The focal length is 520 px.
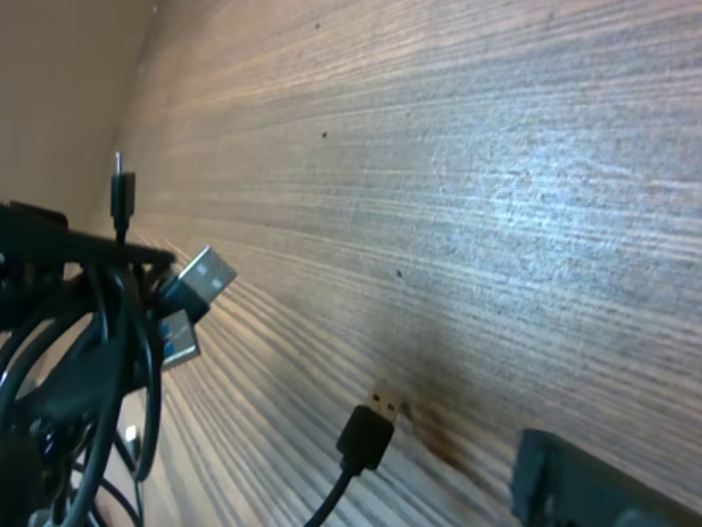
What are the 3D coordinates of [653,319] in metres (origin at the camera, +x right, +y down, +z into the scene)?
(0.073, 0.014, 0.136)

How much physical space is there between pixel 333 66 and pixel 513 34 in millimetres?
120

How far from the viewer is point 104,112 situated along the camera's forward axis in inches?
28.52

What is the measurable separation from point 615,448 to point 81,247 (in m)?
0.15

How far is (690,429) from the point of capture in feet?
0.41

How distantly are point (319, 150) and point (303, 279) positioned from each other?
0.07 m

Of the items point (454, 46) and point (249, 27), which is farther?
point (249, 27)

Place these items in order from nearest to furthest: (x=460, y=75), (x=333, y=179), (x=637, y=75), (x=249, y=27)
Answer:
1. (x=637, y=75)
2. (x=460, y=75)
3. (x=333, y=179)
4. (x=249, y=27)

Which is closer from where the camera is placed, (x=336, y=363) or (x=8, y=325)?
(x=8, y=325)

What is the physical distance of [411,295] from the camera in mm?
199

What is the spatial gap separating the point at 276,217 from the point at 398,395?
0.463ft

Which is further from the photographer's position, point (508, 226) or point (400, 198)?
point (400, 198)

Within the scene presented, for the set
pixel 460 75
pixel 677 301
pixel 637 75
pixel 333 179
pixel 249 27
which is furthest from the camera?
pixel 249 27

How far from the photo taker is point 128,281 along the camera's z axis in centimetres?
14.8

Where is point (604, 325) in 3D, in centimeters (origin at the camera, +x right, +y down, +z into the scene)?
(6.6, 1.6, 14.4)

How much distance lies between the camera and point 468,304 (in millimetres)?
179

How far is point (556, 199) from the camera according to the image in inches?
6.49

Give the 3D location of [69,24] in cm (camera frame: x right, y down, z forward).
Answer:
(-39.6, -33.7, 67.9)

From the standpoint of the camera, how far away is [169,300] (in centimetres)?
15.7

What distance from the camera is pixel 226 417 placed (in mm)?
279

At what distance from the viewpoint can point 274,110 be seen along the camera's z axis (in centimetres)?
33.4

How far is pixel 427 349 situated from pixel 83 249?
11.8cm

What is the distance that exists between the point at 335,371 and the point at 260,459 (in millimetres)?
66
